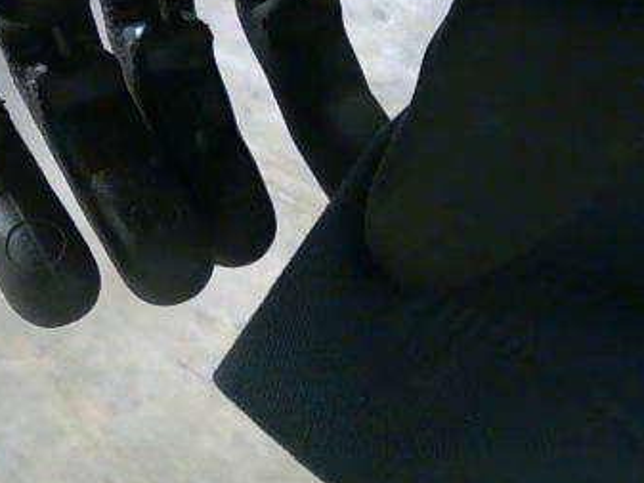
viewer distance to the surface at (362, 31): 32.5 in
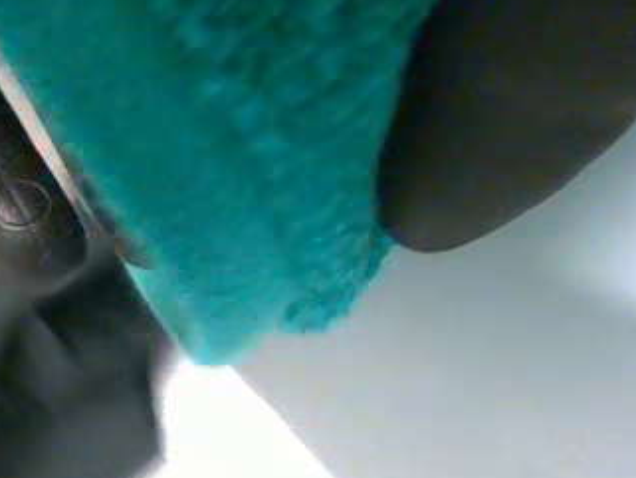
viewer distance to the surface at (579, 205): 8.8 in
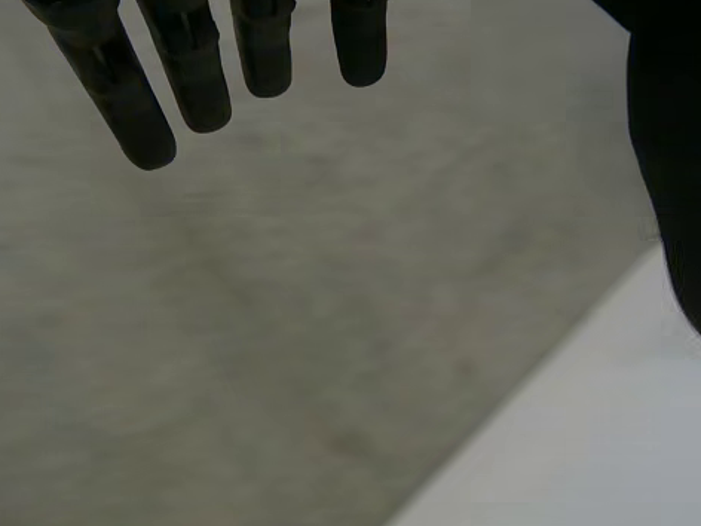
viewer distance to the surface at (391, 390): 27.7 in
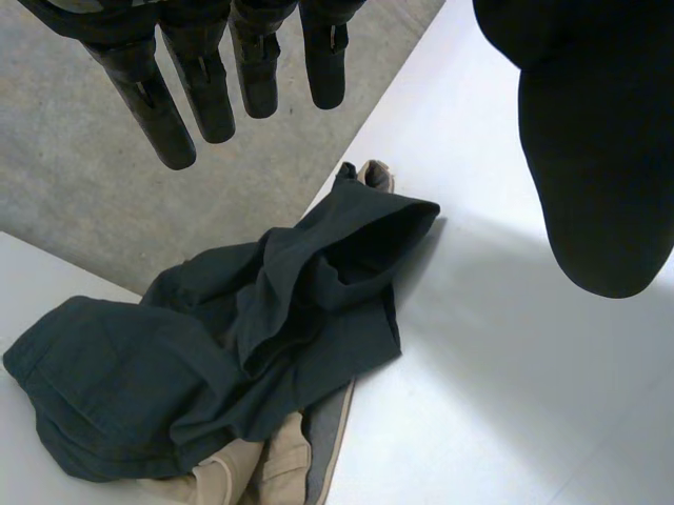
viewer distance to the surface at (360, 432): 10.2 in
